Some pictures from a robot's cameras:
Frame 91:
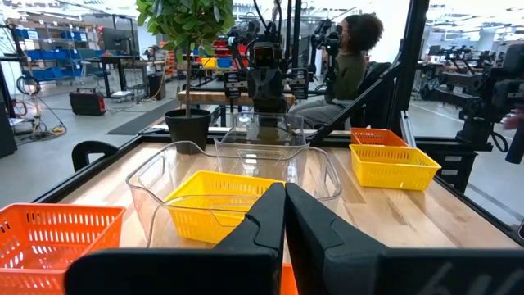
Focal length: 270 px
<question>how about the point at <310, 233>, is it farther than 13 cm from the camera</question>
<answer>no</answer>
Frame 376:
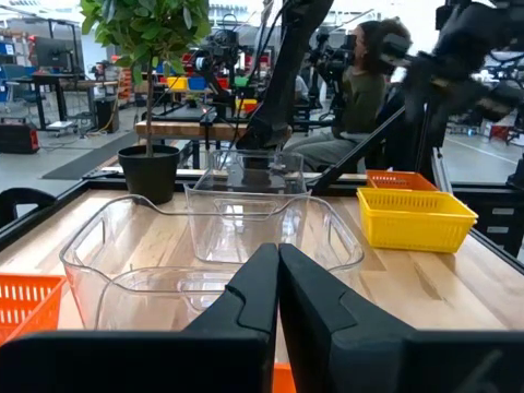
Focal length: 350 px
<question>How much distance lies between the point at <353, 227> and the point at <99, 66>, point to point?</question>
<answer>526.7 cm or so.</answer>
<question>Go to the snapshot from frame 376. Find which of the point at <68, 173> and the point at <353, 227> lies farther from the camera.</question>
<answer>Farther: the point at <68, 173></answer>
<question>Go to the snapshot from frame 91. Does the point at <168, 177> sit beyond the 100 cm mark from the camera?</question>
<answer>no</answer>
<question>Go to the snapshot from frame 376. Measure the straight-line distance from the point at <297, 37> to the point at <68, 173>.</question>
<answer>It comes to 392.4 cm.</answer>
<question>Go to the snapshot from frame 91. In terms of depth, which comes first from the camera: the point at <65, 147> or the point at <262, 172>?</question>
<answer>Going with the point at <262, 172>.</answer>
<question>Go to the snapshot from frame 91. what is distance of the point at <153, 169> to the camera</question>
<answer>61.6 cm, roughly.</answer>
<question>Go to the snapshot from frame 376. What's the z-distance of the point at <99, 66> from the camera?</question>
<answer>The camera is 490.6 cm from the point at <99, 66>.</answer>
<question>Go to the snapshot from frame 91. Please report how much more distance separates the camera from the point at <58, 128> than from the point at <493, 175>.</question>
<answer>80.5 cm farther.</answer>
